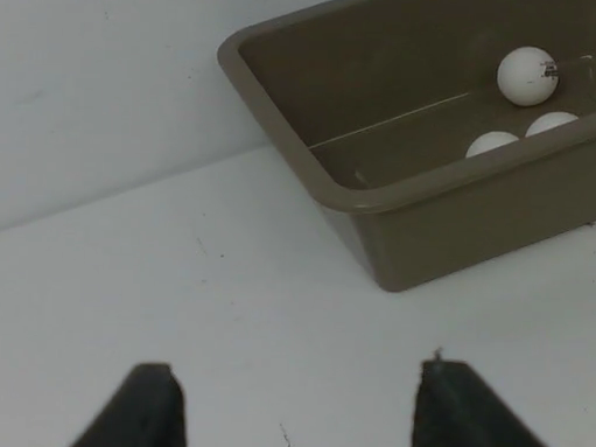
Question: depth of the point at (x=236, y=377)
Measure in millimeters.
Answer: 556

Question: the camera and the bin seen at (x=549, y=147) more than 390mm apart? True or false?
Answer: True.

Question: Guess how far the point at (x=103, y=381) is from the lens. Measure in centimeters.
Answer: 56.8

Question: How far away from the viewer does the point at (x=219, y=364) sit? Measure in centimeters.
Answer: 56.6

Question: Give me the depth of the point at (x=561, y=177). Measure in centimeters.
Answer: 56.4

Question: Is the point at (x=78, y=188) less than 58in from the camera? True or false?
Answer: True.

